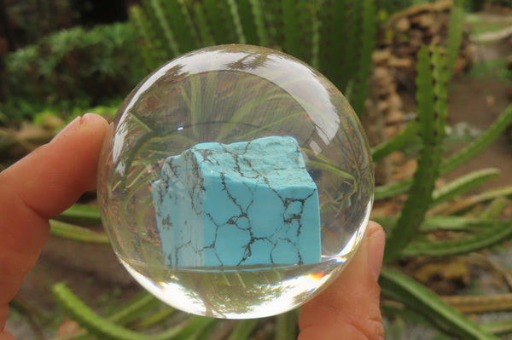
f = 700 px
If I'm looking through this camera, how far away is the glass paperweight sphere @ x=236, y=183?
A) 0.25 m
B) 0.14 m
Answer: B) 0.14 m
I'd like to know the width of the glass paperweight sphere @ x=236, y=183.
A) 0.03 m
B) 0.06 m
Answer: B) 0.06 m
